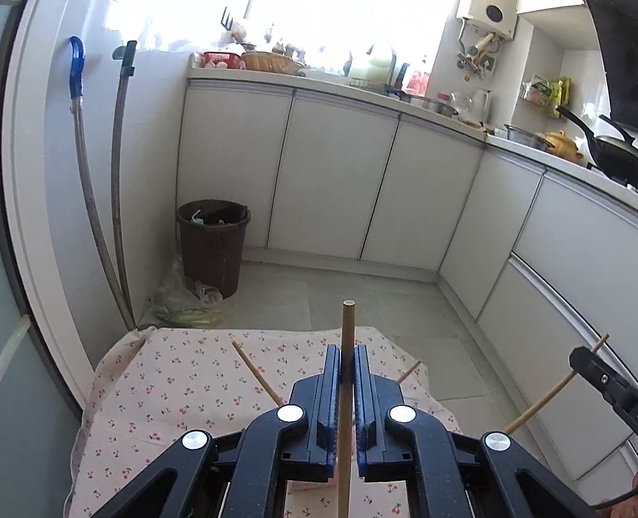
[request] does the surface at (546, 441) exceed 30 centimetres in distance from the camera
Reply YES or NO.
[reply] YES
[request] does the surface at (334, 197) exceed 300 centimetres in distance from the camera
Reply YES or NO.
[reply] NO
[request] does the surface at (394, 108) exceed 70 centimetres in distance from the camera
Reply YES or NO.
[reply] YES
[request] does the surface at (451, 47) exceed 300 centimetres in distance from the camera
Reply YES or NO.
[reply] NO
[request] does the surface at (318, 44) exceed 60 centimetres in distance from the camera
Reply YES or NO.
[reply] YES
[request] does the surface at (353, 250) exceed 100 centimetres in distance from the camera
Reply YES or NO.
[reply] YES
